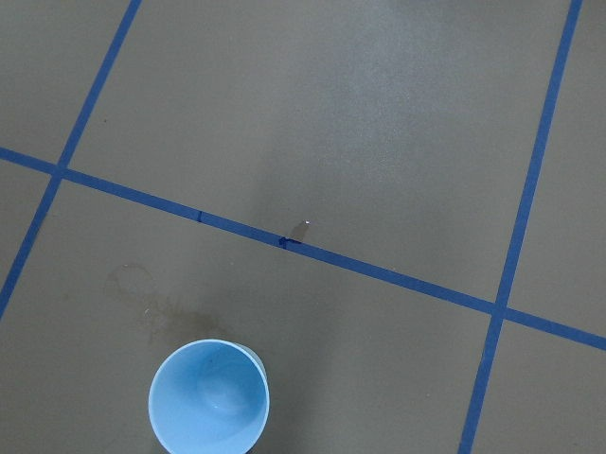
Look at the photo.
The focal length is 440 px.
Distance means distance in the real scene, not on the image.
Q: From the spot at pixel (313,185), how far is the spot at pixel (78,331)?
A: It's about 23.4 centimeters.
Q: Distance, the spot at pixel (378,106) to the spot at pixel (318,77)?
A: About 6.1 centimeters, straight-line.
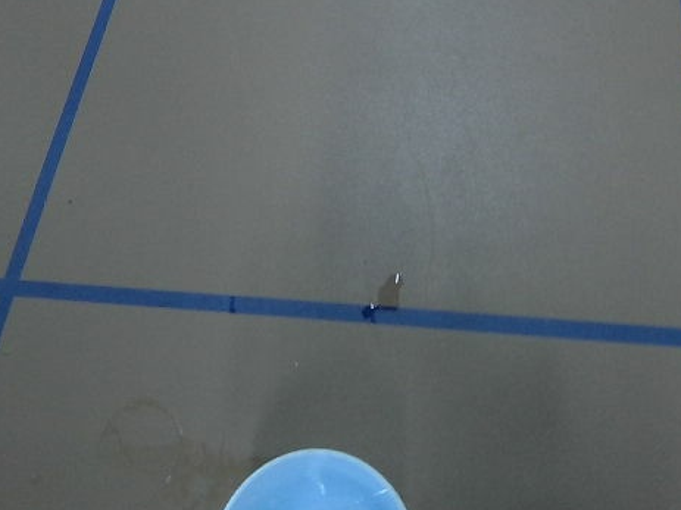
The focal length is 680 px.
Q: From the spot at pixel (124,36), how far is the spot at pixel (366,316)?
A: It's about 26.4 centimeters.
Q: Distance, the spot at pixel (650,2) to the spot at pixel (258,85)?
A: About 26.4 centimeters, straight-line.
